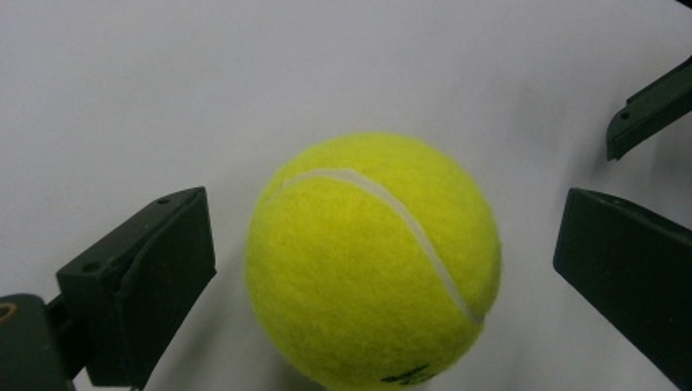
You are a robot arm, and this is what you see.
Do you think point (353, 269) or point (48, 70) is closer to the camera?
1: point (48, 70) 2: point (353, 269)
2

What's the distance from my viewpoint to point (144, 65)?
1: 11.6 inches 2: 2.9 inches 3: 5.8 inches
3

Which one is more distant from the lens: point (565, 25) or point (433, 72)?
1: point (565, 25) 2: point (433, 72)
1

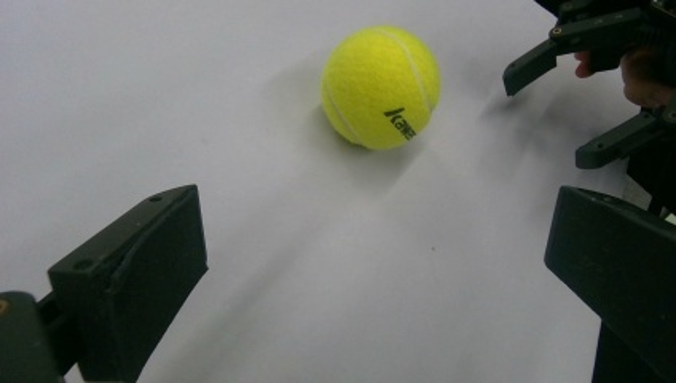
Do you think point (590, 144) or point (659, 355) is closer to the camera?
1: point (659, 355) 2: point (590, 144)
1

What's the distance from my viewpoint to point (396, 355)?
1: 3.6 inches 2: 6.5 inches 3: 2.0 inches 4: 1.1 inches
2

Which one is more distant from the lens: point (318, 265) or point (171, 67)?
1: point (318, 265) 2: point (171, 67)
2

